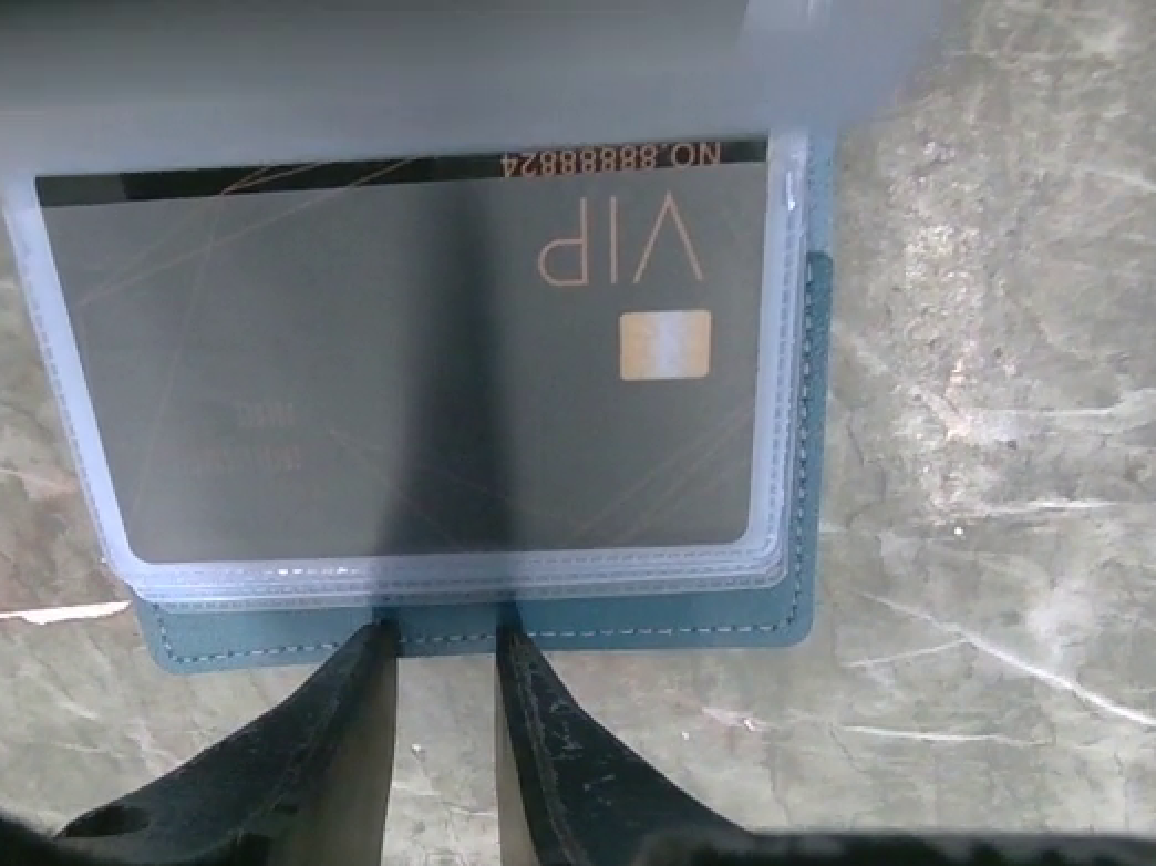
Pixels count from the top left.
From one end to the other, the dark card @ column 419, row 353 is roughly 3 in.
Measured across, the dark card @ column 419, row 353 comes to 2 in.
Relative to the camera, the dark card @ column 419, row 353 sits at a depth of 5 in.
